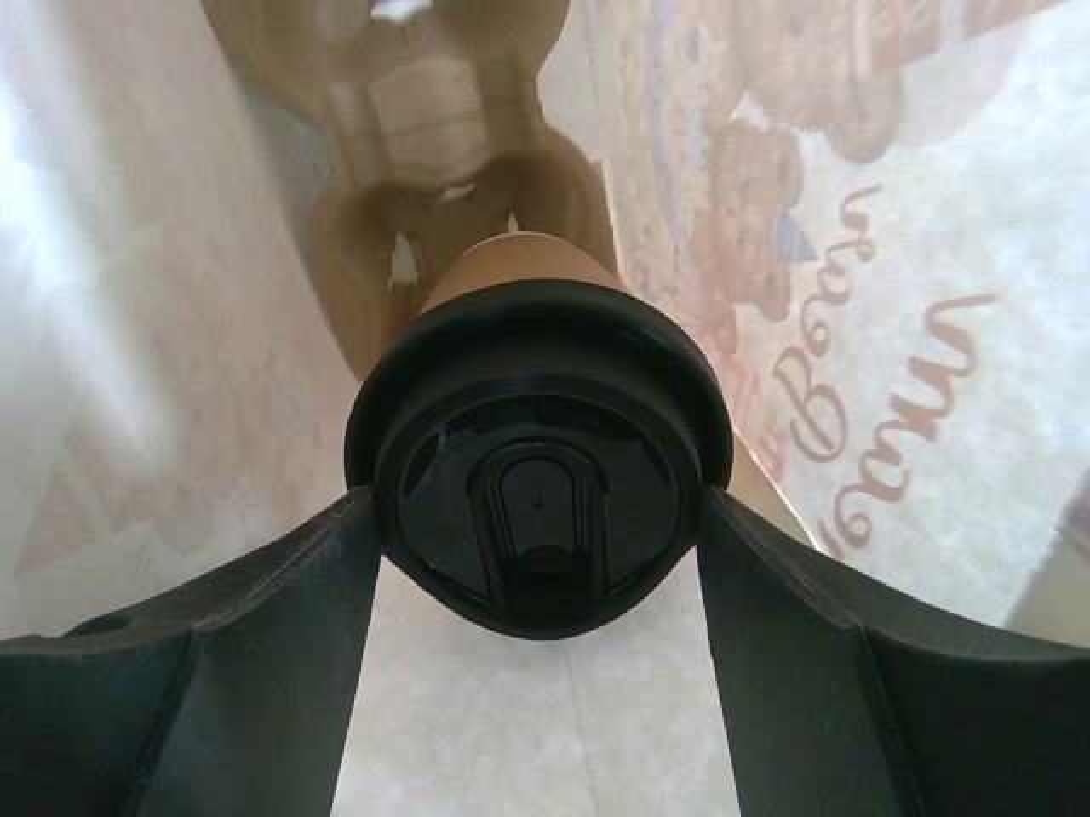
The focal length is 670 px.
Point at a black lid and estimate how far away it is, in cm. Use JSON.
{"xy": [539, 434], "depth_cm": 13.2}
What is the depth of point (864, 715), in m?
0.070
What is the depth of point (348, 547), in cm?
12.0
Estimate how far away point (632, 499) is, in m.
0.139
